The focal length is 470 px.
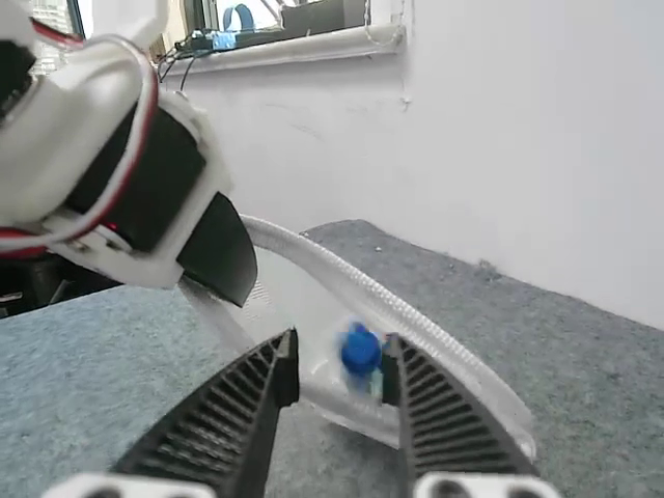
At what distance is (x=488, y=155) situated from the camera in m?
0.479

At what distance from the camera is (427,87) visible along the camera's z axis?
0.517 m

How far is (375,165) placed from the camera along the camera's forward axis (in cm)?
62.0

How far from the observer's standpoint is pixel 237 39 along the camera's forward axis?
32.39 inches

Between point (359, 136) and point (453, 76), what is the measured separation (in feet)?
0.568

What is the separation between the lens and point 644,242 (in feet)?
1.260

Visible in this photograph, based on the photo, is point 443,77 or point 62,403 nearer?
point 62,403

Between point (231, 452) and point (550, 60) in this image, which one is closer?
point (231, 452)

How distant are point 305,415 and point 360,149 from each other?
0.404 m

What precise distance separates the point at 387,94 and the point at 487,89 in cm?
14.2

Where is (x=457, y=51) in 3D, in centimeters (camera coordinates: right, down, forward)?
(11.7, -20.1, 47.6)

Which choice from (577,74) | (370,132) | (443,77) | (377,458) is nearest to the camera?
(377,458)

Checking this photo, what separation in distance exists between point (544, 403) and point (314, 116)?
0.515m

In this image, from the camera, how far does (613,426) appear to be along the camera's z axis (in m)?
0.301

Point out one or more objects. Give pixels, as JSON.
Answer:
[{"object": "blue pen", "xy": [360, 352]}]

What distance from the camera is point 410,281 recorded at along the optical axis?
48.8 centimetres

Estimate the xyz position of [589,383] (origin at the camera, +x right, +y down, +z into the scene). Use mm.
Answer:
(179, 96, 339)

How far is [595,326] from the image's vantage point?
400mm
